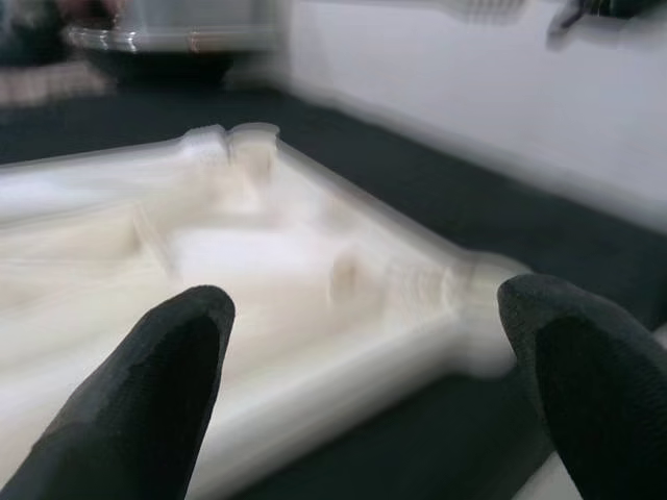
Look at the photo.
**Could you estimate how far the spot at pixel x=349, y=235 is from the camera?**
Roughly 0.317m

**Measure the spot at pixel x=207, y=410 to the spot at pixel x=166, y=320, straight line.**
Roughly 0.022m

**Estimate depth: the spot at pixel x=638, y=440.**
Roughly 0.061m

